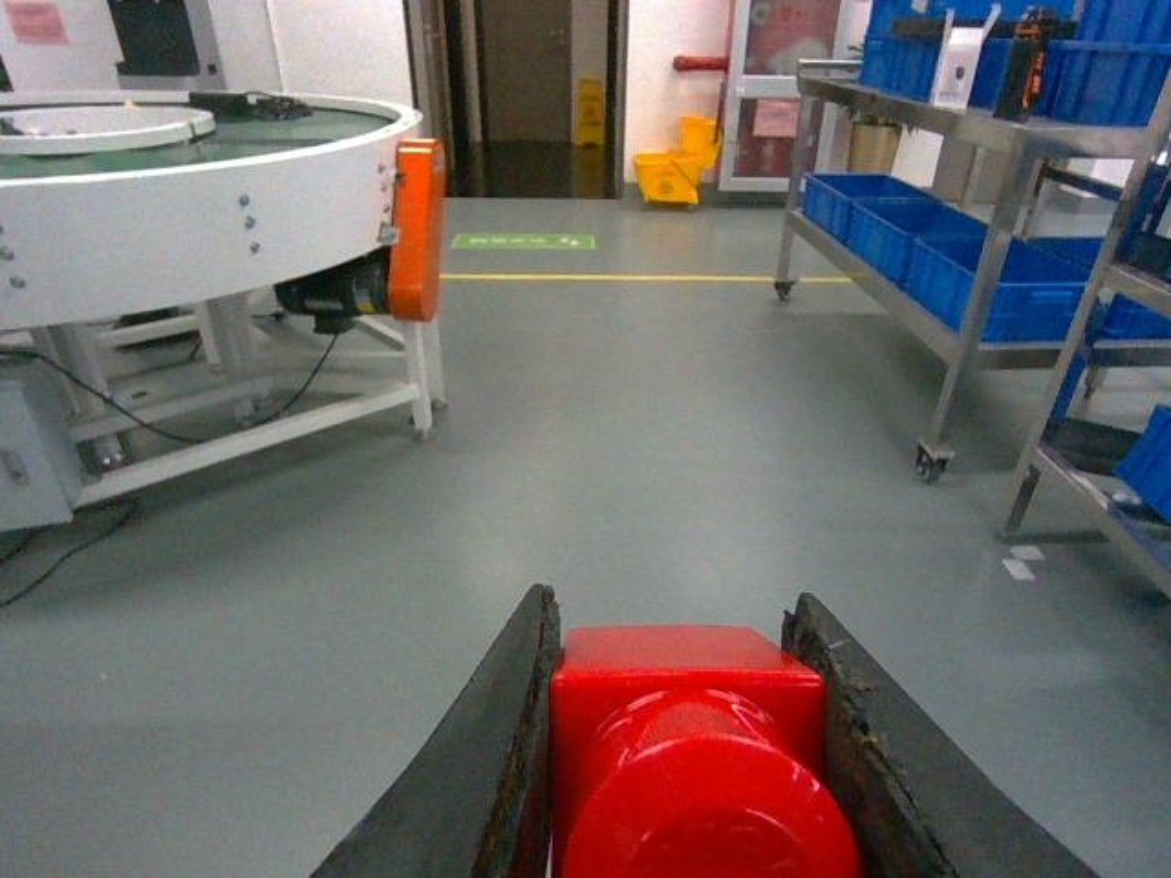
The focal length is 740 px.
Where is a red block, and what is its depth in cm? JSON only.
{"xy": [687, 732], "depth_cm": 7.0}
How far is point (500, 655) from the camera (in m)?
0.079
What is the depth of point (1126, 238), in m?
1.412
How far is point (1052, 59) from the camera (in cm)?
181.3
